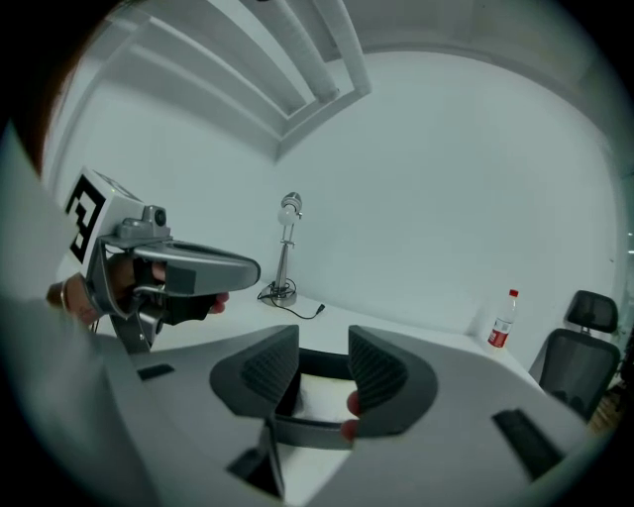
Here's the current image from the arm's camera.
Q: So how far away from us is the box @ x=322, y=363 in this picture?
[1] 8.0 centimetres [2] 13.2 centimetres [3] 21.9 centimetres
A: [3] 21.9 centimetres
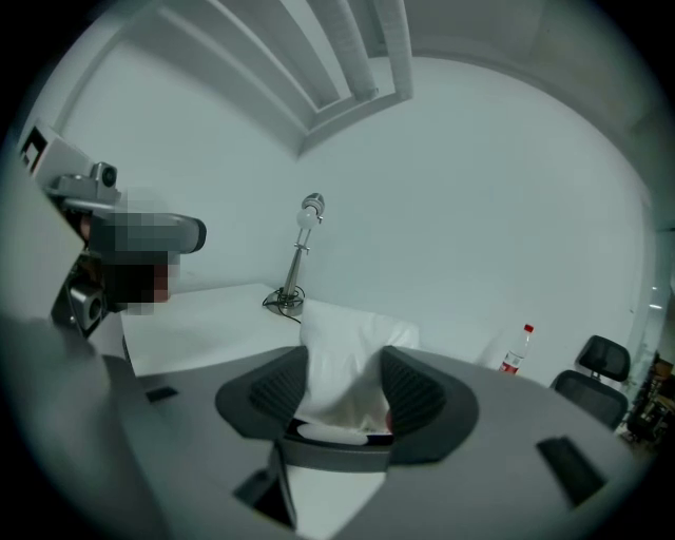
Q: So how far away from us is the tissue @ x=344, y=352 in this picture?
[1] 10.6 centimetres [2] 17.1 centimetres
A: [1] 10.6 centimetres
